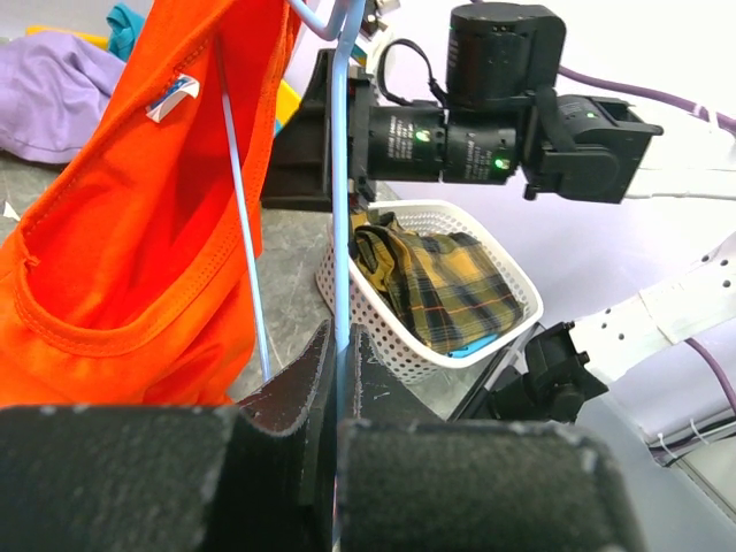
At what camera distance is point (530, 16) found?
24.6 cm

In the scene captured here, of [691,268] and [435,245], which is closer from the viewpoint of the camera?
[691,268]

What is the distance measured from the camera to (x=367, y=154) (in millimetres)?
313

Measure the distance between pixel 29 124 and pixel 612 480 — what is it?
21.62 inches

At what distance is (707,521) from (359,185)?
784 mm

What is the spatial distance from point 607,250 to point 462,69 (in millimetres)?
566

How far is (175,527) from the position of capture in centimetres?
2.9

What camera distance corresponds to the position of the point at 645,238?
2.258 feet

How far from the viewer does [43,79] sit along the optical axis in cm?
43.4

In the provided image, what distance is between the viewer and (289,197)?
1.015 ft

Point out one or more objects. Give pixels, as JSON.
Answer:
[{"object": "t-shirt", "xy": [128, 230]}, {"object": "hanger", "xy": [342, 173]}]

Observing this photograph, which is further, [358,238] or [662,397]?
[662,397]

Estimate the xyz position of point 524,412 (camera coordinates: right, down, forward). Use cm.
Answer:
(18.7, 15.7, 52.9)

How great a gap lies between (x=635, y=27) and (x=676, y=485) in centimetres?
69.9

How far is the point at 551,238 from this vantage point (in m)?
0.764

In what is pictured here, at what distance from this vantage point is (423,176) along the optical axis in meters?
0.331

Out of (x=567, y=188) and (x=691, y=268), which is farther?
(x=691, y=268)

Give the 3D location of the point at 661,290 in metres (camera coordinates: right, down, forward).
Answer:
(0.293, 0.011, 0.442)
